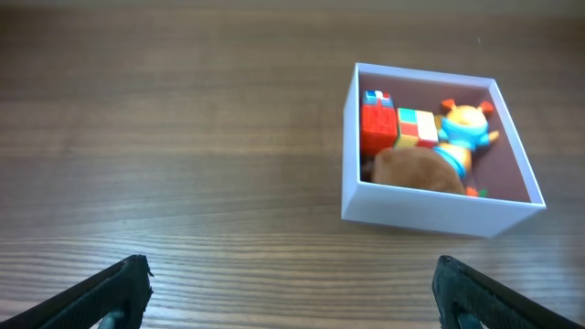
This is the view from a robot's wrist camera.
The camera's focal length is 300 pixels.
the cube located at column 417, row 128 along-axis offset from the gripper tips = 30.4 centimetres.
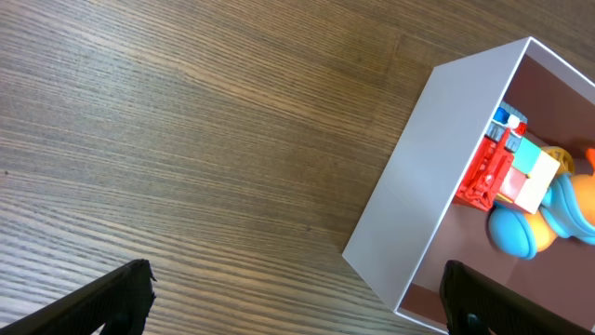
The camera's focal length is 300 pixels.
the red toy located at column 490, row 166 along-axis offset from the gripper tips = 11.9 centimetres.
